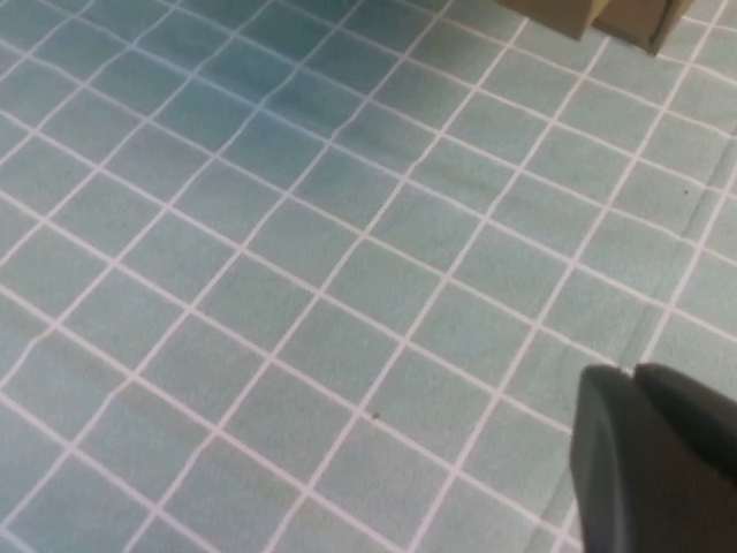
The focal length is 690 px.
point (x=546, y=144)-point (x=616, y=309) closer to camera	Point (x=616, y=309).
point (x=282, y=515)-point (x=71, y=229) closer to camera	Point (x=282, y=515).
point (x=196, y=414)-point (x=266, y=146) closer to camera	Point (x=196, y=414).
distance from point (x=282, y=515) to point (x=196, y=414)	6.1 centimeters.
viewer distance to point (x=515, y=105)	40.9 centimeters.
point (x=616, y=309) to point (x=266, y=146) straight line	20.7 centimeters.
